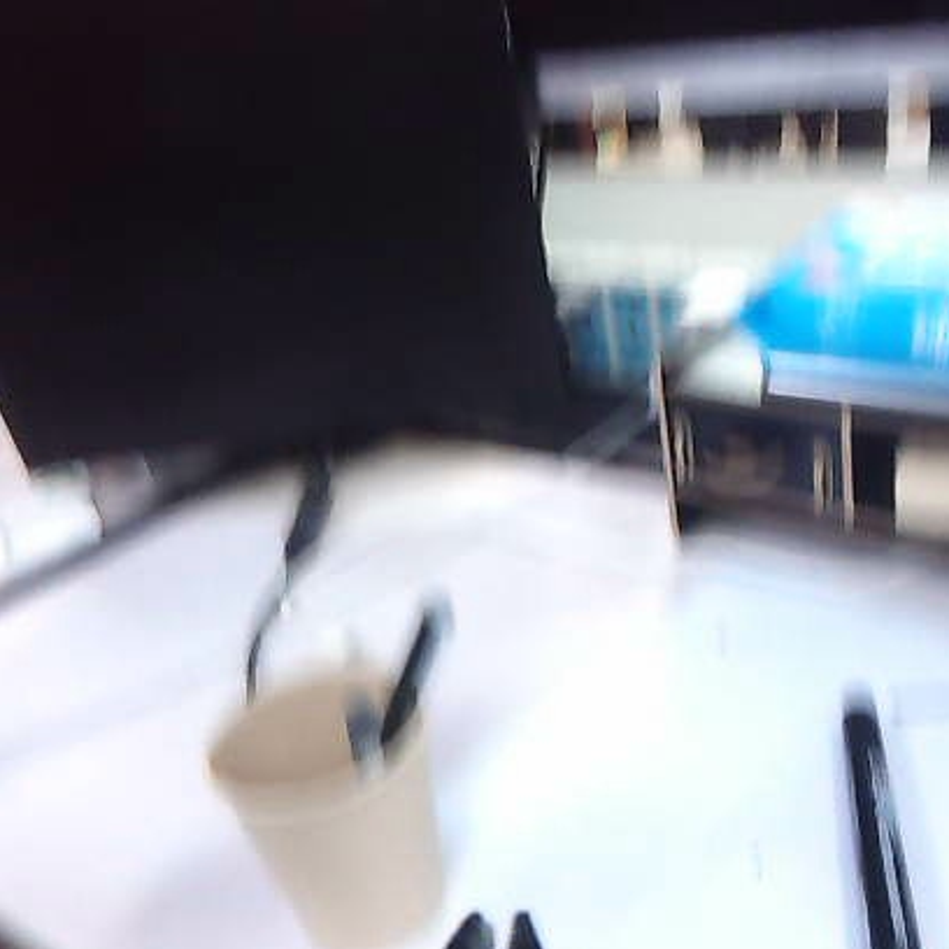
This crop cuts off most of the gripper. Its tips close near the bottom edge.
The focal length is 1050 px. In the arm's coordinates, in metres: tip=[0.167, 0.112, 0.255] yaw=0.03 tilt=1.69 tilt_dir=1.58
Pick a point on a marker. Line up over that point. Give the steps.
Marker: at (880, 840)
Spot straight below the gripper: below the picture
Offset right in the picture ≈ 0.082 m
Offset up in the picture ≈ 0.229 m
Picture right, in the arm's axes = (cos(yaw), sin(yaw)) = (cos(0.03), sin(0.03)) = (1.000, 0.030)
Picture up, in the arm's axes = (-sin(yaw), cos(yaw)) = (-0.030, 1.000)
Move = offset right × picture right + offset up × picture up = 0.082 × (1.000, 0.030) + 0.229 × (-0.030, 1.000) = (0.075, 0.231) m
Goal = tip + move = (0.167, 0.112) + (0.075, 0.231) = (0.242, 0.343) m
Distance to move = √(0.075² + 0.231²) = 0.243 m
Lined up before the move (within 0.02 m)? 0.243 ≥ 0.02, so no
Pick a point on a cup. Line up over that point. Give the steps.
Cup: at (331, 831)
Spot straight below the gripper: below the picture
Offset right in the picture ≈ -0.096 m
Offset up in the picture ≈ 0.188 m
Picture right, in the arm's axes = (cos(yaw), sin(yaw)) = (cos(0.03), sin(0.03)) = (1.000, 0.030)
Picture up, in the arm's axes = (-sin(yaw), cos(yaw)) = (-0.030, 1.000)
Move = offset right × picture right + offset up × picture up = -0.096 × (1.000, 0.030) + 0.188 × (-0.030, 1.000) = (-0.102, 0.185) m
Goal = tip + move = (0.167, 0.112) + (-0.102, 0.185) = (0.065, 0.297) m
Distance to move = √((-0.102)² + 0.185²) = 0.211 m
Lined up before the move (within 0.02 m)? 0.211 ≥ 0.02, so no
